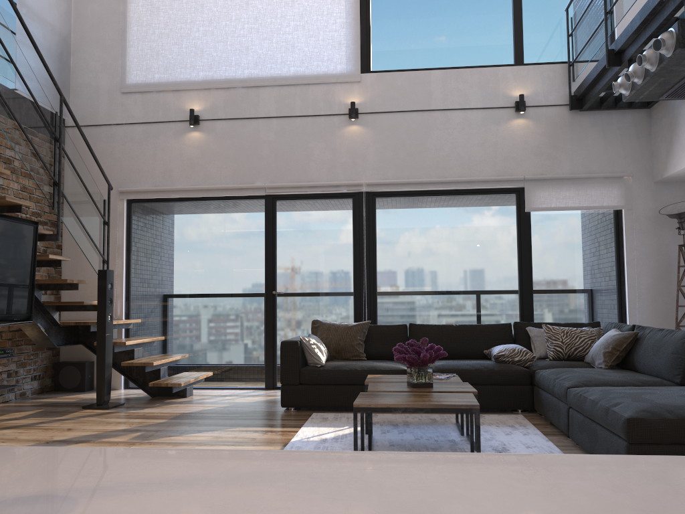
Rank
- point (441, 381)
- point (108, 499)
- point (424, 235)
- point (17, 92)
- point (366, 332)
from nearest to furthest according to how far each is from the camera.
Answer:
point (108, 499) → point (441, 381) → point (17, 92) → point (366, 332) → point (424, 235)

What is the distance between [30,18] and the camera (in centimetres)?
586

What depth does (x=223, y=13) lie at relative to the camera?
644 centimetres

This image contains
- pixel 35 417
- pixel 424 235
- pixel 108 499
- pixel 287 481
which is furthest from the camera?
pixel 424 235

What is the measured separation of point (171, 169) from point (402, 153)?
248cm

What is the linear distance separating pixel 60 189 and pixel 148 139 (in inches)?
76.3

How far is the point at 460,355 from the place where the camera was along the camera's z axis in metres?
5.41

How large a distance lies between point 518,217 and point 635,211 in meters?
1.13

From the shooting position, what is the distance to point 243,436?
157 inches

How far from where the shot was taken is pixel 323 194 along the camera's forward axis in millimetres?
6256

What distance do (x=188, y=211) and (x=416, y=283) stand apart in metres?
2.56

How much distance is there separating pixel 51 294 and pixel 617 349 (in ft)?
17.9

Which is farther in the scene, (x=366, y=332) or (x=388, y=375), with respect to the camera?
(x=366, y=332)

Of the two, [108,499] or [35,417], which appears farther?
[35,417]

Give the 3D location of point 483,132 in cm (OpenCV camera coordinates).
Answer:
(144, -137, 608)

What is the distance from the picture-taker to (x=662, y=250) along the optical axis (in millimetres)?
5825

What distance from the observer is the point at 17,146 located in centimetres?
422

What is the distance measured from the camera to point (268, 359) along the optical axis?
6.20m

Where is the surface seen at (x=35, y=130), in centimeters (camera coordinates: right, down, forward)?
(-230, -101, 443)

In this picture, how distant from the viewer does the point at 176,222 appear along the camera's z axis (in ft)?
21.0

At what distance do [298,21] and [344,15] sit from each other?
1.63 ft

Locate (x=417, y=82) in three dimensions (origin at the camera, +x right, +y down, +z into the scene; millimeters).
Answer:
(777, -1911, 6181)

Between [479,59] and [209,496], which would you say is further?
[479,59]
